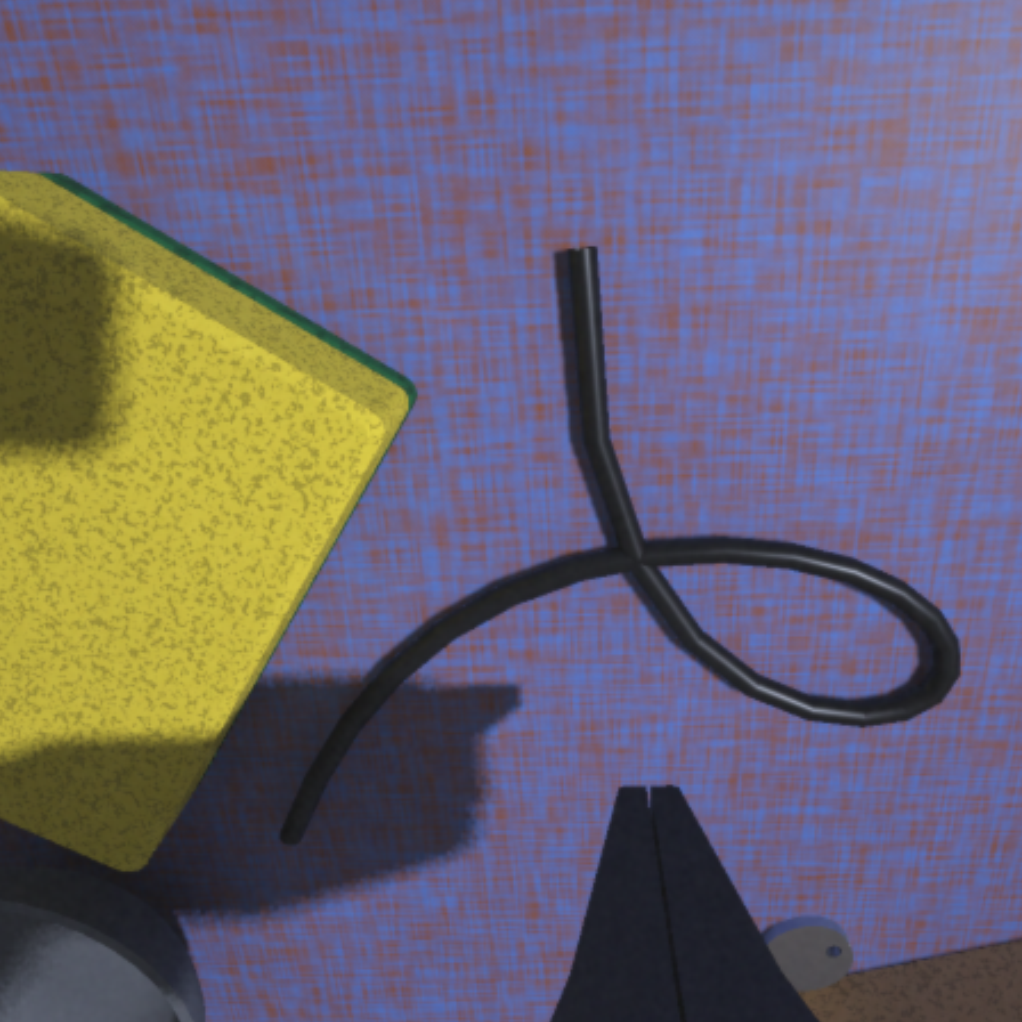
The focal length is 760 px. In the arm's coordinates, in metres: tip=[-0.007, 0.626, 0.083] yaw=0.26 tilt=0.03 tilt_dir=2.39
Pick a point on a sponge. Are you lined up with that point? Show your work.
Sponge: pixel (85, 507)
Spot straight below the gripper: (634, 655)
Error right in the picture ≈ -0.092 m
Error up in the picture ≈ 0.047 m
Picture right, in the arm's axes = (cos(yaw), sin(yaw)) = (cos(0.26), sin(0.26)) = (0.966, 0.257)
Picture up, in the arm's axes = (-sin(yaw), cos(yaw)) = (-0.257, 0.966)
Move = error right * picture right + error up * picture up = -0.092 * (0.966, 0.257) + 0.047 * (-0.257, 0.966) = (-0.101, 0.022) m
Target = tip + move = (-0.007, 0.626) + (-0.101, 0.022) = (-0.108, 0.648) m
Length of the move = sqrt((-0.101)^2 + 0.022^2) = 0.103 m
Lined up (within 0.02 m)? 0.103 >= 0.02, so no
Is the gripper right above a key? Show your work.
Key: pixel (810, 952)
Spot straight below the gripper: (634, 655)
Error right in the picture ≈ 0.045 m
Error up in the picture ≈ -0.084 m
Picture right, in the arm's axes = (cos(yaw), sin(yaw)) = (cos(0.26), sin(0.26)) = (0.966, 0.257)
Picture up, in the arm's axes = (-sin(yaw), cos(yaw)) = (-0.257, 0.966)
Move = error right * picture right + error up * picture up = 0.045 * (0.966, 0.257) + (-0.084) * (-0.257, 0.966) = (0.065, -0.070) m
Target = tip + move = (-0.007, 0.626) + (0.065, -0.070) = (0.058, 0.556) m
Length of the move = sqrt(0.065^2 + (-0.070)^2) = 0.096 m
Lined up (within 0.02 m)? 0.096 >= 0.02, so no
